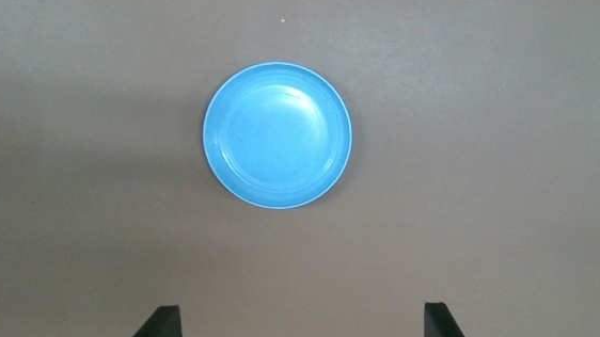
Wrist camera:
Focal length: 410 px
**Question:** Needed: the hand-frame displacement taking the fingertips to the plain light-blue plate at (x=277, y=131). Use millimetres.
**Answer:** 58 mm left; 52 mm up; 413 mm forward

